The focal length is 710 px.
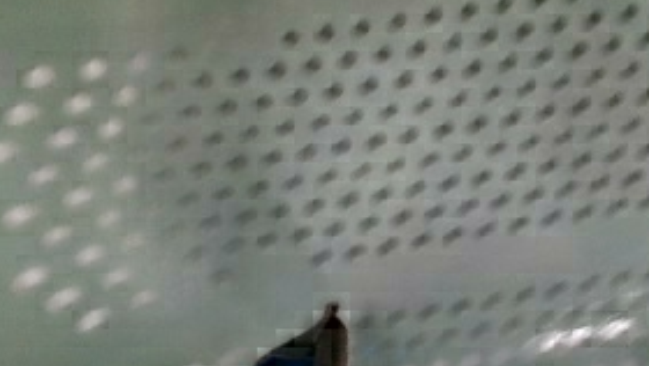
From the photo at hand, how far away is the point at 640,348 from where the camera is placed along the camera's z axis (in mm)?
191

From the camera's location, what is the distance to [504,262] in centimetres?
19.1

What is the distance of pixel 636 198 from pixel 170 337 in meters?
0.129

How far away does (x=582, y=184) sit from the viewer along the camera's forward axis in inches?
7.42

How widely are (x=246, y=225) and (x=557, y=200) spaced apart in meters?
0.083

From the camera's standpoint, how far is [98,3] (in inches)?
7.19

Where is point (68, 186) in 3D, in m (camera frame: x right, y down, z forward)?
(-0.065, 0.001, 0.188)

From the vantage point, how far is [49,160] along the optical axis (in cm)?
18.7

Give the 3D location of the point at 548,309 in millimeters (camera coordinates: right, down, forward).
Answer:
(61, 35, 191)

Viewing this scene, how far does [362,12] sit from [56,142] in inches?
3.32

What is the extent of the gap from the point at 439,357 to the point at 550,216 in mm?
49

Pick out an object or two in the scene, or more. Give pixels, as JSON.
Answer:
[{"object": "perforated floor", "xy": [471, 149]}]

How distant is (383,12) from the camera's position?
184 mm

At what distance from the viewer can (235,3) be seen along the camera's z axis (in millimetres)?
183

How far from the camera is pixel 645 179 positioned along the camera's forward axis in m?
0.188
